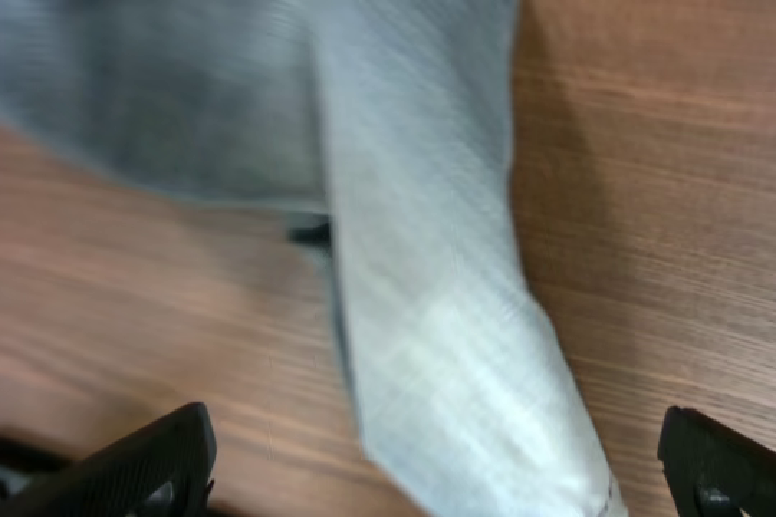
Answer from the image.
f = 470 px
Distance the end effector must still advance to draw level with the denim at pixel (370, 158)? 10.8 cm.
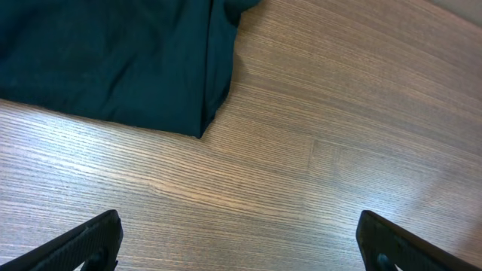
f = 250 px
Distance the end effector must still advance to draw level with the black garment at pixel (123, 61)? 14.6 cm.
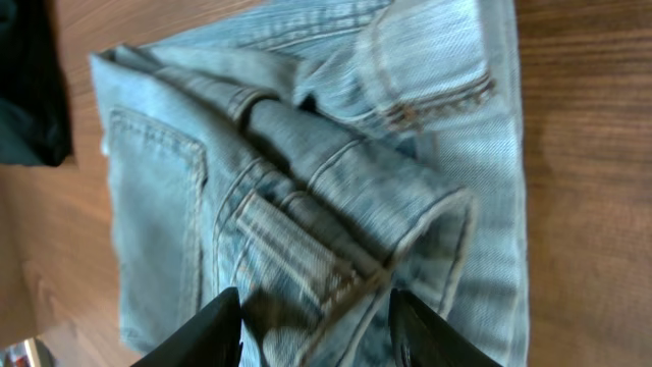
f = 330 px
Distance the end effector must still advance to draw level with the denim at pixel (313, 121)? 5.7 cm.
